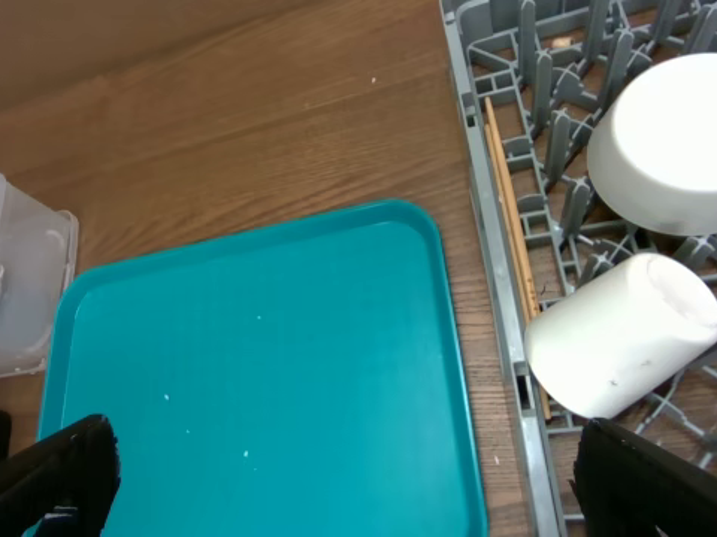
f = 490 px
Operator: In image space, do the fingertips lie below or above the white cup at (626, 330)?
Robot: In the picture, the fingertips are below the white cup at (626, 330).
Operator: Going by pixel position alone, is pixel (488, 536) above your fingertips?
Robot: No.
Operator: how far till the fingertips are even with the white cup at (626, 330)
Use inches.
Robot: Something like 5.6 inches.
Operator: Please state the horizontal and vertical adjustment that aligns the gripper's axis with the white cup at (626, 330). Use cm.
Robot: Move the gripper 14.4 centimeters right and 6.2 centimeters down.
